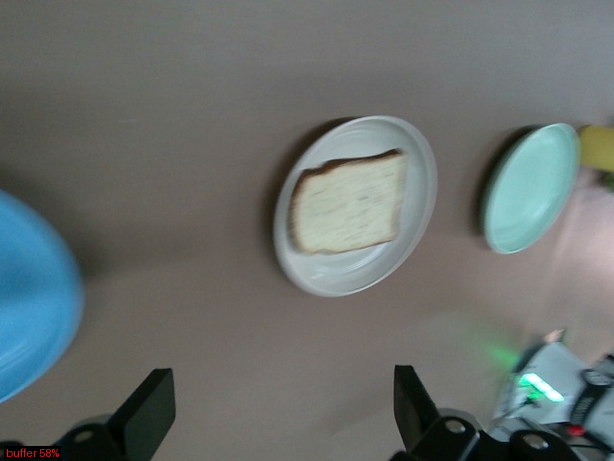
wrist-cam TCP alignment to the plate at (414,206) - 13.4 cm to the right, then 7.2 cm up.
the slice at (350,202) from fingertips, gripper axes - 5.2 cm to the right, then 7.6 cm up, then 23.2 cm forward.
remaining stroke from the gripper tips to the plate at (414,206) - 28.5 cm.
